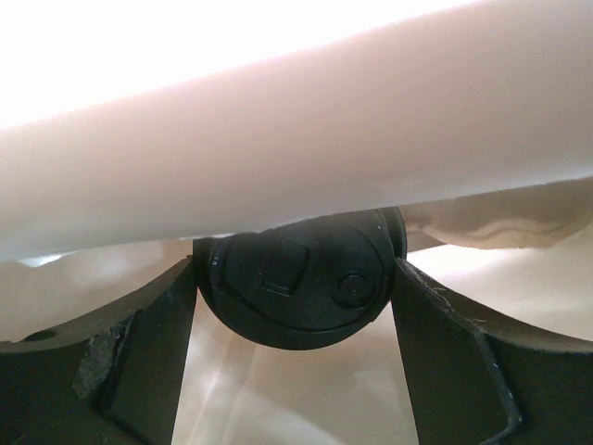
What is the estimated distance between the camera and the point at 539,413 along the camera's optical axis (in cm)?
6.2

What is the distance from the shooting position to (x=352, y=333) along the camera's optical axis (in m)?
0.155

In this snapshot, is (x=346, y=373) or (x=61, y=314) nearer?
(x=346, y=373)

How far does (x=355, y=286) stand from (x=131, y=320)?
0.286ft

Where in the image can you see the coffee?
(297, 301)

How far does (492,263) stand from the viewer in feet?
0.861

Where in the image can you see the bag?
(278, 139)

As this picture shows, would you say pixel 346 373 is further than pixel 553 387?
Yes

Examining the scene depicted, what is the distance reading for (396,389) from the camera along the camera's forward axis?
281 mm

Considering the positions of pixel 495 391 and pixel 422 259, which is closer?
pixel 495 391

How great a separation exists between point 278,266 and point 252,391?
214mm

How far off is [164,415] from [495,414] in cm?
9.1

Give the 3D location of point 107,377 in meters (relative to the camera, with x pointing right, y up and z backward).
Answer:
(-0.041, -0.033, -0.077)

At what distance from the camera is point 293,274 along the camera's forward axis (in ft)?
0.473

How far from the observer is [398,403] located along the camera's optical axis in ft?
0.919

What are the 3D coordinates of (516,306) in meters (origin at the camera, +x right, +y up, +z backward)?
(0.156, -0.058, -0.258)

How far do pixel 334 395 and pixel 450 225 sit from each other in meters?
0.164

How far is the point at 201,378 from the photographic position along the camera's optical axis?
324 mm

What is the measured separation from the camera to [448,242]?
0.270m
